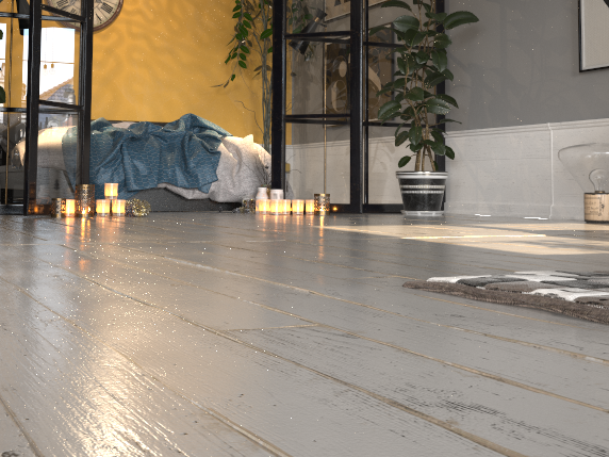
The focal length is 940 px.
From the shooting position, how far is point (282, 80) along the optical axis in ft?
20.9

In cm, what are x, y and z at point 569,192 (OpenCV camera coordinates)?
(162, -23, 583)

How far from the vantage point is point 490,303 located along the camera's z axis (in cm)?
160

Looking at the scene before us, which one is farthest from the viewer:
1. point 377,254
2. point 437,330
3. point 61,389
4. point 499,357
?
point 377,254

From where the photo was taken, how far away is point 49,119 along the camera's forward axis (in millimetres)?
5437

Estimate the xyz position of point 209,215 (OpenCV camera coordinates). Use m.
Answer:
(-0.60, -0.08, 5.92)

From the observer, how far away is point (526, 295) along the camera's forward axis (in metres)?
1.55

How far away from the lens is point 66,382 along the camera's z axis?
0.94 metres

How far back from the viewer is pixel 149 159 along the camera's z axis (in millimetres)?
6473

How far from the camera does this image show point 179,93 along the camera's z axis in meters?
8.85

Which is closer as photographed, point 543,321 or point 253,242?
point 543,321

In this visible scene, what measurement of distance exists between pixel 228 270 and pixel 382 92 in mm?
4451

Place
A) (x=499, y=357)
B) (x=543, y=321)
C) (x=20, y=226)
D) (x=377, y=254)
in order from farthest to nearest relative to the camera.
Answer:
(x=20, y=226) → (x=377, y=254) → (x=543, y=321) → (x=499, y=357)

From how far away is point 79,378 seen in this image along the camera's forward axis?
96 cm

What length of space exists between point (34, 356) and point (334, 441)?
1.54 ft

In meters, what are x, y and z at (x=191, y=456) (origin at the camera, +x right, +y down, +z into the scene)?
(-0.08, 0.16, 0.70)

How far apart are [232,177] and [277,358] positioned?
5.66 meters

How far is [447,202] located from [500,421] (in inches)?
246

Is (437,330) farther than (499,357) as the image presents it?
Yes

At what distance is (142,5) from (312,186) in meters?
3.33

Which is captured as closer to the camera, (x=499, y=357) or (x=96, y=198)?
(x=499, y=357)

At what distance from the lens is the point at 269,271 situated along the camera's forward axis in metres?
2.11

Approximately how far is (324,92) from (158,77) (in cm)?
295
